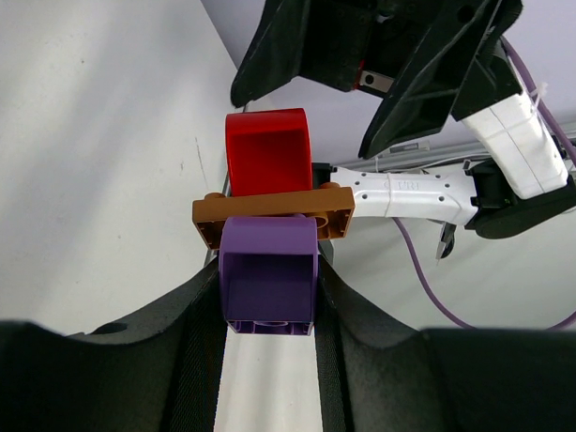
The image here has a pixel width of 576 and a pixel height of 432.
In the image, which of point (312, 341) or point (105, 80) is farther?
point (312, 341)

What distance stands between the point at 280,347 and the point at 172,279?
13.48 inches

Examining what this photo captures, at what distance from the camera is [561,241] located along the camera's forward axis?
1.077m

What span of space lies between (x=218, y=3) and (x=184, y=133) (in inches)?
10.80

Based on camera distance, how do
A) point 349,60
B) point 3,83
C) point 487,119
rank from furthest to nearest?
point 487,119 > point 3,83 > point 349,60

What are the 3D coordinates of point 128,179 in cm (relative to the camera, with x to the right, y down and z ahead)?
(-15.8, -3.6, 36.3)

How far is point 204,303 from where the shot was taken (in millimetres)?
97

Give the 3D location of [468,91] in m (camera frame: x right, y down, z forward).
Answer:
(0.145, -0.100, 0.294)

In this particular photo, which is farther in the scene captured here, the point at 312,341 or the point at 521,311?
the point at 521,311

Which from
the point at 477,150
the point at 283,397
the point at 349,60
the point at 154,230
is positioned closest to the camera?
the point at 349,60

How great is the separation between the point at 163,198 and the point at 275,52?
0.257m

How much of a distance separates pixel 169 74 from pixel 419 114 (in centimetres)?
35.2

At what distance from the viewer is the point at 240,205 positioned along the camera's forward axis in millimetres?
132

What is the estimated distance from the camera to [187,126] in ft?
1.555

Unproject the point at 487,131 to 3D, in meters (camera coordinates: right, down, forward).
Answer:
(0.198, -0.084, 0.362)

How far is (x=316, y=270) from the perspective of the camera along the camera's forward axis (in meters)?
0.116

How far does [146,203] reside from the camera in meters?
0.382

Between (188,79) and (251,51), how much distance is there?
34.0cm

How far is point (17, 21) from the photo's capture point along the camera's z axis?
0.273m

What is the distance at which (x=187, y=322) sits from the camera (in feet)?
0.269

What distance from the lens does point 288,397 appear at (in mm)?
688

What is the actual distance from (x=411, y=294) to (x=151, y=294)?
41.06 inches

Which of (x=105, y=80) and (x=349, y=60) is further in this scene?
(x=105, y=80)
